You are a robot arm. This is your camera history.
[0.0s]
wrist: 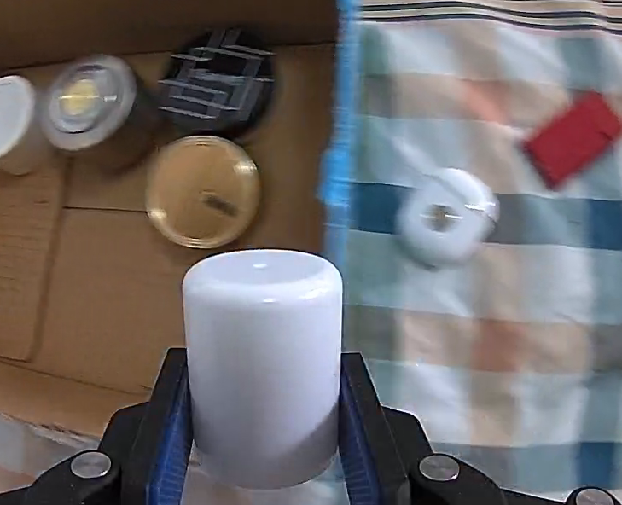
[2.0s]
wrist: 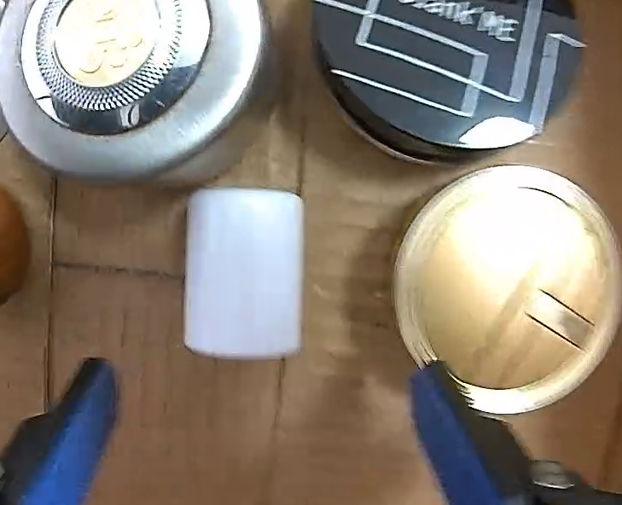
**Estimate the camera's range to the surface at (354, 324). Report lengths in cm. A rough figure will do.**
Its depth is about 14 centimetres.

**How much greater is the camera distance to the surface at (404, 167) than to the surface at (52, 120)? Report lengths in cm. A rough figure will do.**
I'd say 5 centimetres.

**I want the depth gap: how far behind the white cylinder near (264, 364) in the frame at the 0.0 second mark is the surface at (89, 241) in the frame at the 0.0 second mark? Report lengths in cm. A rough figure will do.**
The surface at (89, 241) in the frame at the 0.0 second mark is 24 centimetres farther back.

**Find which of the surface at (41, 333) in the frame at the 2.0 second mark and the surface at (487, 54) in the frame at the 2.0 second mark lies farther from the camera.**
The surface at (41, 333) in the frame at the 2.0 second mark is deeper.

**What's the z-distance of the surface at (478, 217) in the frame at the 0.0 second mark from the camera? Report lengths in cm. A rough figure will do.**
Roughly 27 centimetres.

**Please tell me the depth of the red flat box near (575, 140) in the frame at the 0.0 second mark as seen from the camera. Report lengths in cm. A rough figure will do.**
Roughly 28 centimetres from the viewpoint.

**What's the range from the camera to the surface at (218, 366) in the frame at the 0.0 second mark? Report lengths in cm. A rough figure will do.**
The surface at (218, 366) in the frame at the 0.0 second mark sits about 9 centimetres away.

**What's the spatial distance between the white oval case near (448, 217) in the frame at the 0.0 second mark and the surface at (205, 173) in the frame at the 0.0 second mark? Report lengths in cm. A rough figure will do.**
Straight line: 13 centimetres.

